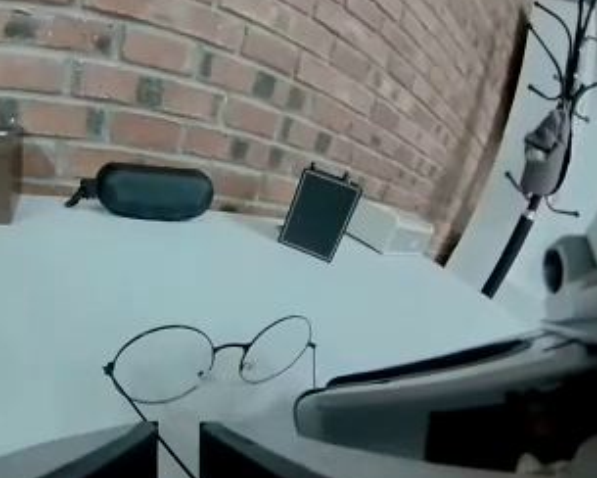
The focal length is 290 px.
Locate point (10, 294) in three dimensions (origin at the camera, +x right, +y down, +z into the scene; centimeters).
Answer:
(-20.1, 3.6, 14.1)

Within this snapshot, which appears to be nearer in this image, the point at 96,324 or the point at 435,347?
the point at 96,324

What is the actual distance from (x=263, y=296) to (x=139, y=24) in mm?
394

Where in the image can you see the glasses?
(173,365)

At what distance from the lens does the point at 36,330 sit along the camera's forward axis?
0.13 m

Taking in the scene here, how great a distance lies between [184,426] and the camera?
133 millimetres

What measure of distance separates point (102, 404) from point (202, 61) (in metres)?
0.47

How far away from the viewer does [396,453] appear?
9.1 cm

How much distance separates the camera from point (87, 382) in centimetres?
12.1

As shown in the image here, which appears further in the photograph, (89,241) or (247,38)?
(247,38)

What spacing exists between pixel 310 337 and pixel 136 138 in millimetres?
364

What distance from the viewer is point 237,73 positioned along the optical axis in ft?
1.50

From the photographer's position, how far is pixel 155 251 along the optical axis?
0.949ft

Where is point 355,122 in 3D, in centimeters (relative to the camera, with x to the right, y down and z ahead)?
(13.5, -25.8, 68.8)

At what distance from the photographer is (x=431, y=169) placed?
1.03 metres

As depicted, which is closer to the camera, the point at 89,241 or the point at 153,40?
the point at 89,241

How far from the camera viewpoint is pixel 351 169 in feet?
2.45

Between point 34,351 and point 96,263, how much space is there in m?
0.12
